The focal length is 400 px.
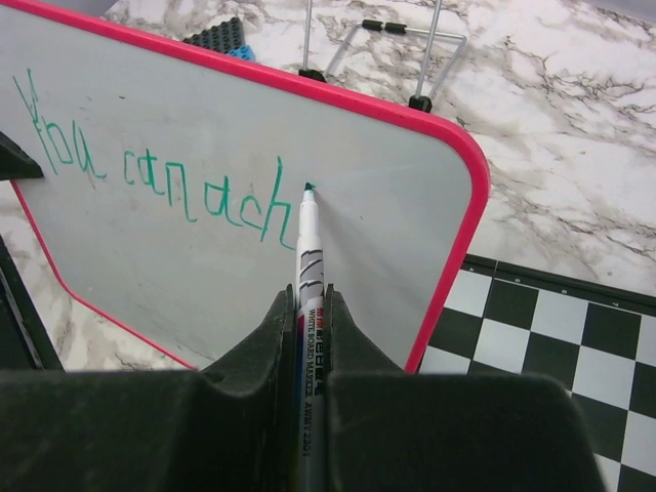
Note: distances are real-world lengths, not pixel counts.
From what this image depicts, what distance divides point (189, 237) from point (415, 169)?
15.0 cm

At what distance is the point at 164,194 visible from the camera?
233 millimetres

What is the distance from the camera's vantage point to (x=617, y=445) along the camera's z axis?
0.903ft

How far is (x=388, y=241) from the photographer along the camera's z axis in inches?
6.81

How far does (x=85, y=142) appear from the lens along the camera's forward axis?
0.25 m

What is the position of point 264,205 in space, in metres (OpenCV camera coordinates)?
(-0.032, -0.021, 0.197)

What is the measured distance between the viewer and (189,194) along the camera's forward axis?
222 millimetres

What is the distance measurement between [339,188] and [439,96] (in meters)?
0.34

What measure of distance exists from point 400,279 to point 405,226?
1.07 inches

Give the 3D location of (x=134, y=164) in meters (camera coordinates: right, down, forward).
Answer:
(-0.115, -0.049, 0.235)

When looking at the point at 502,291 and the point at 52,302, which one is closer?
the point at 502,291

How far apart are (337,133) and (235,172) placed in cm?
6.3

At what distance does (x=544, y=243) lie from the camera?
0.36m

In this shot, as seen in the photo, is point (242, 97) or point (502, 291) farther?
point (502, 291)

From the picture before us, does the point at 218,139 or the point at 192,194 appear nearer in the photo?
the point at 218,139

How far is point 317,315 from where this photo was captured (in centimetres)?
12.6

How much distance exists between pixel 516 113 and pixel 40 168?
43.2 centimetres

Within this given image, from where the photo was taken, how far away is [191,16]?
25.31 inches

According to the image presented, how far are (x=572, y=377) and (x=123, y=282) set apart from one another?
1.178 ft

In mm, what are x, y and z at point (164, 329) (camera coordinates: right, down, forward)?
(-142, 69, 342)

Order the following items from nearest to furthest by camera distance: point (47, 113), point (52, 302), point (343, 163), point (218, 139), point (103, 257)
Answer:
1. point (343, 163)
2. point (218, 139)
3. point (47, 113)
4. point (103, 257)
5. point (52, 302)

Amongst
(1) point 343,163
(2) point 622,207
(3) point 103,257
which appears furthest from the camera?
(2) point 622,207

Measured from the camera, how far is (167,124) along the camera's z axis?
203mm
